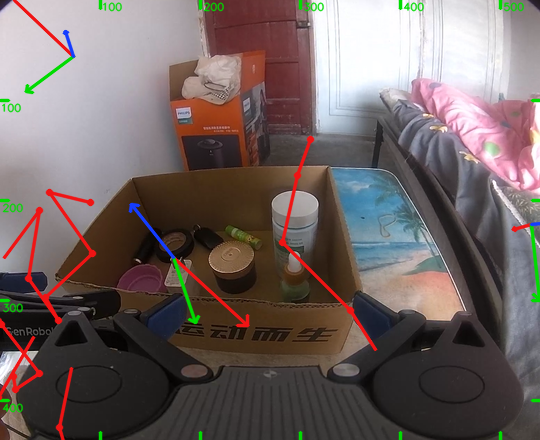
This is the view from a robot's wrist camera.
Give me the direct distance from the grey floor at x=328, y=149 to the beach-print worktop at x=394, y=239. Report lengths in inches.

58.9 inches

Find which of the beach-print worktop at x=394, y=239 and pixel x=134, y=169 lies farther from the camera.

pixel x=134, y=169

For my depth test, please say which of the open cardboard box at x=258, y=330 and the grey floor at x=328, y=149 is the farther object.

the grey floor

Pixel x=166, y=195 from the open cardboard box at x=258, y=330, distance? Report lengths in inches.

10.5 inches

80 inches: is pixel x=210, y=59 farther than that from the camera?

no

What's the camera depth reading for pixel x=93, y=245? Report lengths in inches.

10.7 inches

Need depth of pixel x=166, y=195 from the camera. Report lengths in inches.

15.1 inches

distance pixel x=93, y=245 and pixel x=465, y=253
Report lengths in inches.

24.2 inches

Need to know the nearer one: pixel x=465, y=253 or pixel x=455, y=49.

pixel x=465, y=253

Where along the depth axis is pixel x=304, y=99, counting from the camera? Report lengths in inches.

71.5 inches

